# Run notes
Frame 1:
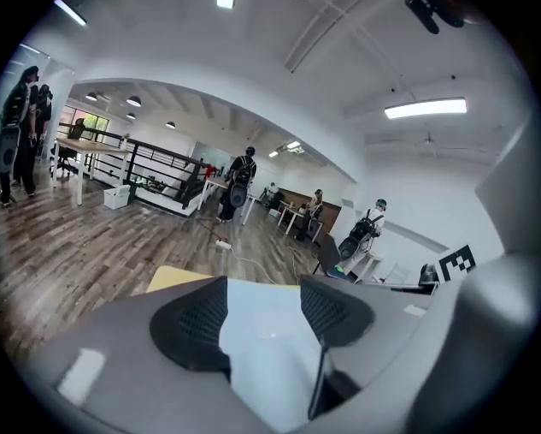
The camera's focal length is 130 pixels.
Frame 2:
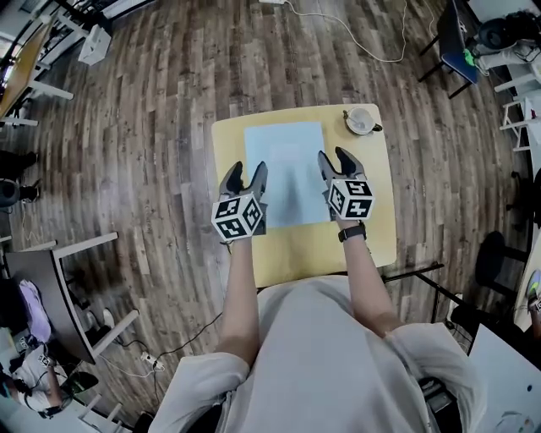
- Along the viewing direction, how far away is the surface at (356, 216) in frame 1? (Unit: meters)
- 3.14 meters
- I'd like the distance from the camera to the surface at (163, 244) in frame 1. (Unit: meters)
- 1.24 meters
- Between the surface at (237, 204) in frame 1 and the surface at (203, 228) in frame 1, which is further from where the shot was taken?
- The surface at (237, 204) in frame 1
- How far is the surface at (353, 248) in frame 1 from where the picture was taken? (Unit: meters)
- 2.18 meters
